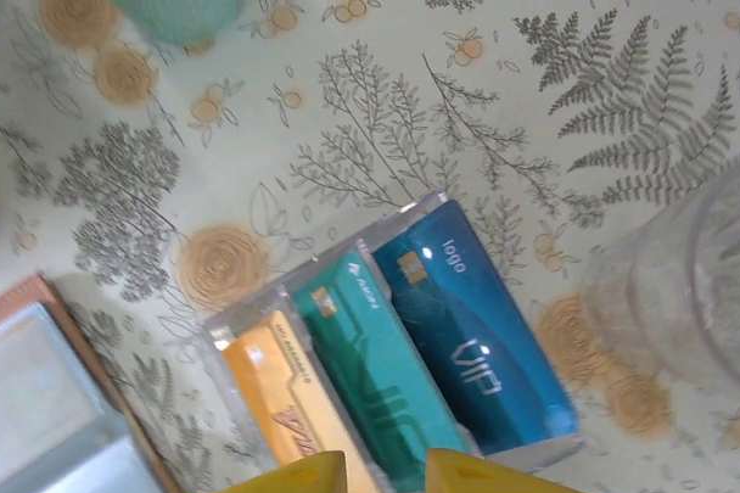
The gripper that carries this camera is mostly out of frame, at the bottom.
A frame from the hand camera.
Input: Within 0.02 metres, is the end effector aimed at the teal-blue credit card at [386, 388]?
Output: nope
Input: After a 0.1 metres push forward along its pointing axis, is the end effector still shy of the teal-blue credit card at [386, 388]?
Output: nope
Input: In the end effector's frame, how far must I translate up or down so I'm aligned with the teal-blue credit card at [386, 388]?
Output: down: 0.036 metres
